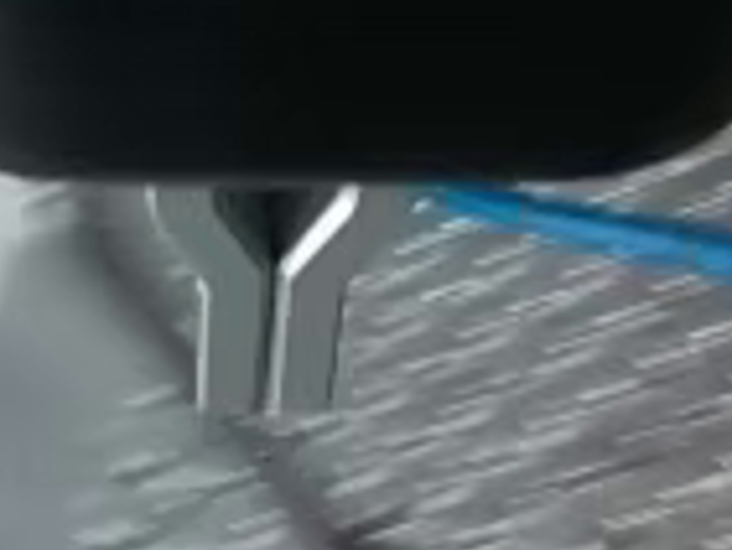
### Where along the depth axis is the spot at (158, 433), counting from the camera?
38.2 centimeters

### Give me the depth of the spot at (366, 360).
37.8 centimeters

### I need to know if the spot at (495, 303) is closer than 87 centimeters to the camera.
yes

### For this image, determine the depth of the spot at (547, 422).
36.1 centimeters

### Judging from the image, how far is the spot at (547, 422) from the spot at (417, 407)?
3.0 centimeters

